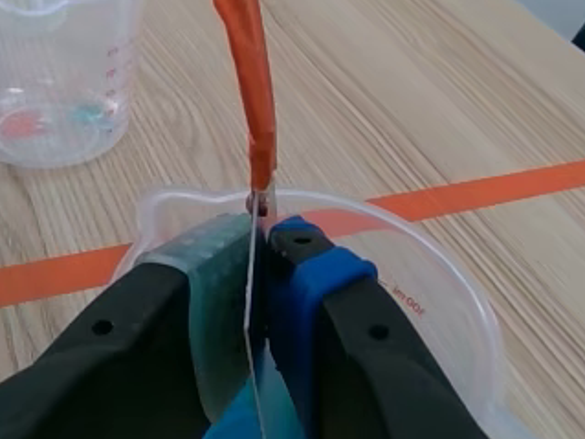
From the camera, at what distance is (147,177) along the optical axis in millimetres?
338

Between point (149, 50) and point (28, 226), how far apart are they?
0.520ft

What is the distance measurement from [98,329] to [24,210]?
24.1cm

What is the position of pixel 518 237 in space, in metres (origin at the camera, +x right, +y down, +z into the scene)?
(0.111, 0.009, 0.348)

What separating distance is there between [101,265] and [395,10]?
1.056 ft

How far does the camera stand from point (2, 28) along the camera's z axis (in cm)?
26.8

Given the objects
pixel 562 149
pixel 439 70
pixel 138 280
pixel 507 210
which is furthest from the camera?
pixel 439 70

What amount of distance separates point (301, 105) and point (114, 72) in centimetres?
12.8

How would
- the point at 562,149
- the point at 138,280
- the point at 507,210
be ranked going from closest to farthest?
the point at 138,280, the point at 507,210, the point at 562,149

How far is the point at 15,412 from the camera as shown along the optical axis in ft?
0.232

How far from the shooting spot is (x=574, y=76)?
1.602ft

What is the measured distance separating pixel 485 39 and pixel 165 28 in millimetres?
225

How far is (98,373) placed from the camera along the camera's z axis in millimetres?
79

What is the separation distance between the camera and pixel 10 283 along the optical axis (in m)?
0.280

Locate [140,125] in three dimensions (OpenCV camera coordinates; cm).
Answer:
(-7.6, -4.7, 36.8)

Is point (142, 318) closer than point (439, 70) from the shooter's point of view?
Yes

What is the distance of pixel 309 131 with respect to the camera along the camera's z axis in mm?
387

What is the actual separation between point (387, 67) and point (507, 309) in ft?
0.661

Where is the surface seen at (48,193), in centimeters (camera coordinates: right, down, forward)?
(-10.7, -1.1, 32.1)

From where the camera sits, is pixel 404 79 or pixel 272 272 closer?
pixel 272 272

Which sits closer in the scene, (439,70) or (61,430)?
(61,430)

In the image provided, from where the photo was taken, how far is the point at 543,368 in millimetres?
288

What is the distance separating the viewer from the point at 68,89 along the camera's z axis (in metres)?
0.297
